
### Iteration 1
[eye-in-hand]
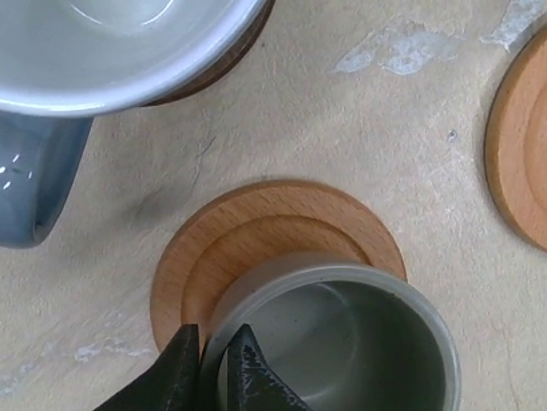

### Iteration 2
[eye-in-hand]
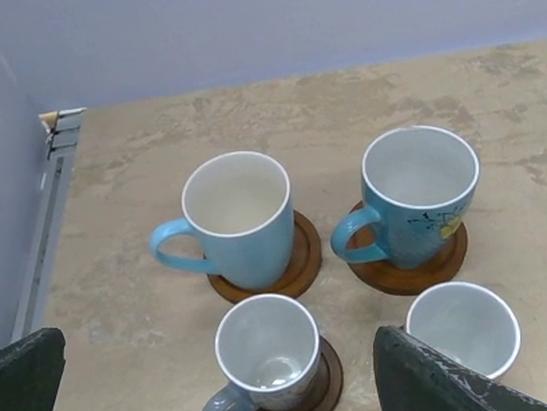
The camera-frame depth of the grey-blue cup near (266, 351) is 40 cm.
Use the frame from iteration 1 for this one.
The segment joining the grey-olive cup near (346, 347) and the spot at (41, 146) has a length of 12 cm.
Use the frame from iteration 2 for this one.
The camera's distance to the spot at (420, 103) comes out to 59 cm.
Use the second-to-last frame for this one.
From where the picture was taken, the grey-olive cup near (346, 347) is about 17 cm away.
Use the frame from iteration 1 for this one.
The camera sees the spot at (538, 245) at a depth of 19 cm.
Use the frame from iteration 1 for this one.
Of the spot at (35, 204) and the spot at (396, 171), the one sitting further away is the spot at (396, 171).
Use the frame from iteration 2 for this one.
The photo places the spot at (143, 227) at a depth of 53 cm.
